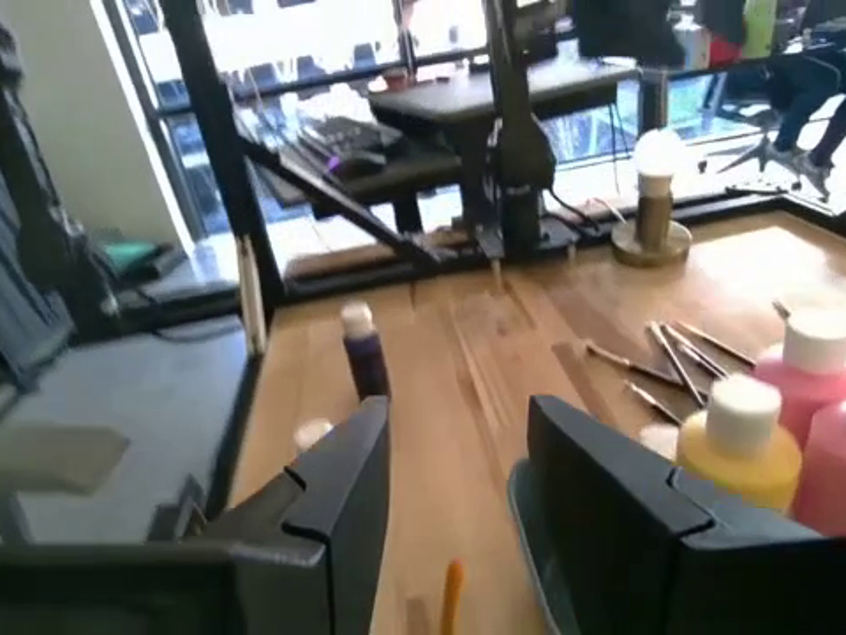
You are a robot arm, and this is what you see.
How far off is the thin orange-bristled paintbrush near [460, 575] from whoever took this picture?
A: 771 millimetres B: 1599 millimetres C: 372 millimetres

C: 372 millimetres

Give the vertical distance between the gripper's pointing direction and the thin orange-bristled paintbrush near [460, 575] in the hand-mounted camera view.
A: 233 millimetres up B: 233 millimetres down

B: 233 millimetres down

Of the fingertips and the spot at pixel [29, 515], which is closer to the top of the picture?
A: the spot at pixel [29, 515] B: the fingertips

B: the fingertips

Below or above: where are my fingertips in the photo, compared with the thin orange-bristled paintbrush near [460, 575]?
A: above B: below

A: above

